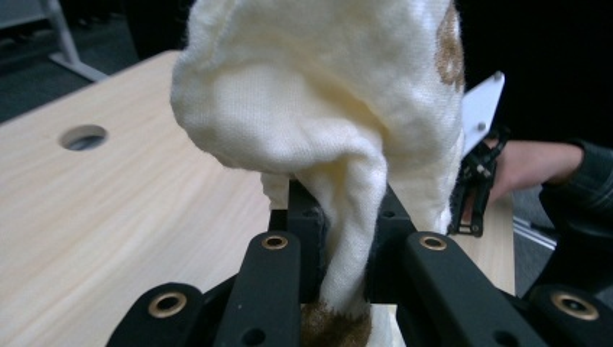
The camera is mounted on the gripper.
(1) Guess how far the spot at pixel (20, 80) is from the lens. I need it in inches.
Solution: 60.0 inches
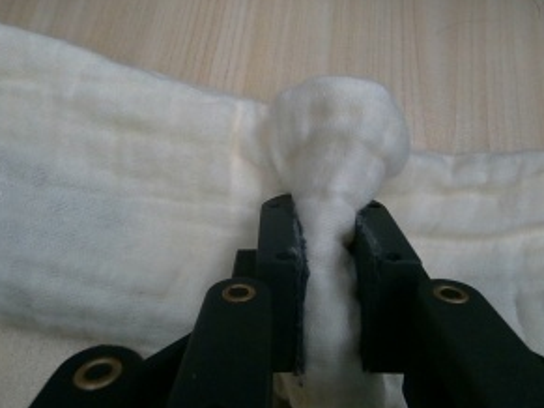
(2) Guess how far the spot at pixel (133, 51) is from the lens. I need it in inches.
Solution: 5.4 inches
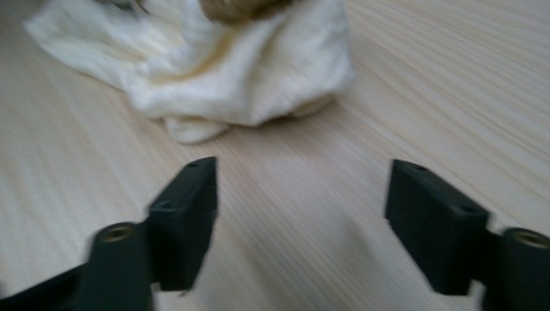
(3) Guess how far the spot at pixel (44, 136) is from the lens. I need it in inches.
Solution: 5.7 inches
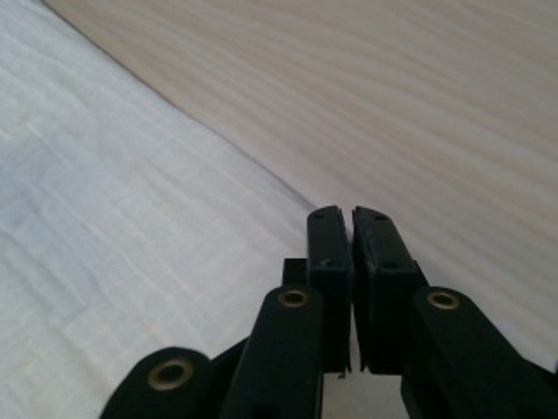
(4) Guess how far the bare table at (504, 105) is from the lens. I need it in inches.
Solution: 6.5 inches
